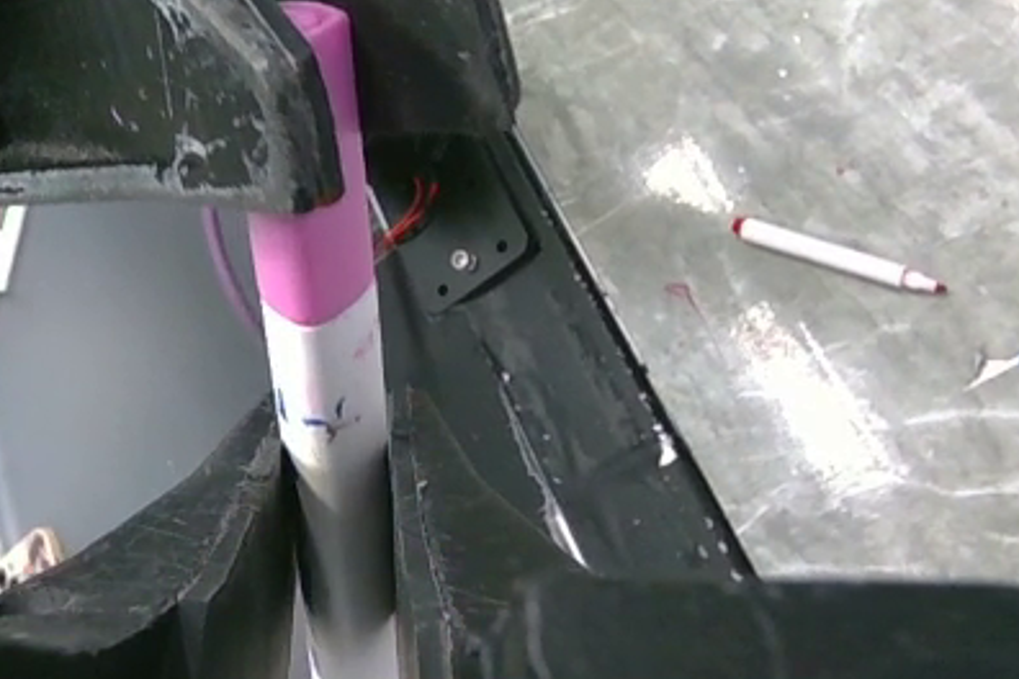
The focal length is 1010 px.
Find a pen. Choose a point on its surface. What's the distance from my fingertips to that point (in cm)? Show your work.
Where the fingertips would meet: pixel (345, 405), depth ~ 14.9 cm
Pen: pixel (333, 466), depth ~ 12.1 cm
Forward = object depth - fingertip depth = 12.1 - 14.9 = -2.8 cm
Right of the fingertips ~ 0.0 cm
Down from the fingertips ~ 0.4 cm
Straight-line distance = sqrt(forward**2 + right**2 + down**2) = sqrt((-2.8)**2 + 0.0**2 + 0.4**2) = 2.8 cm
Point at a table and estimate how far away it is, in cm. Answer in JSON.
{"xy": [878, 3], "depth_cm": 41.4}
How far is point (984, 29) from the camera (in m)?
0.388
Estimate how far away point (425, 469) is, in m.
0.105
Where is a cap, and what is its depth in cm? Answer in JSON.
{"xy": [317, 271], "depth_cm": 10.8}
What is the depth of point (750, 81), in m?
0.444
